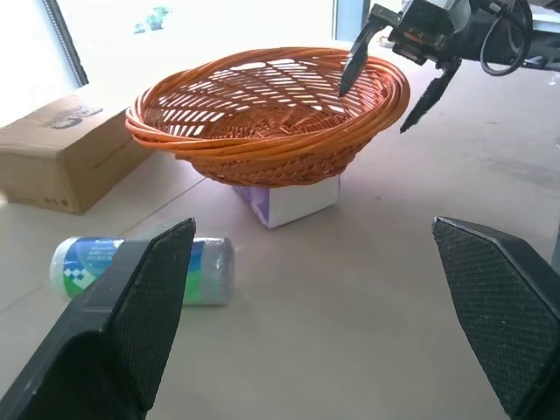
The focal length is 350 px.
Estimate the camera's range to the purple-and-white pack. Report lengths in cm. Roughly 34.1 centimetres.
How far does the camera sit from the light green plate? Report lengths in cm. Light green plate not found.
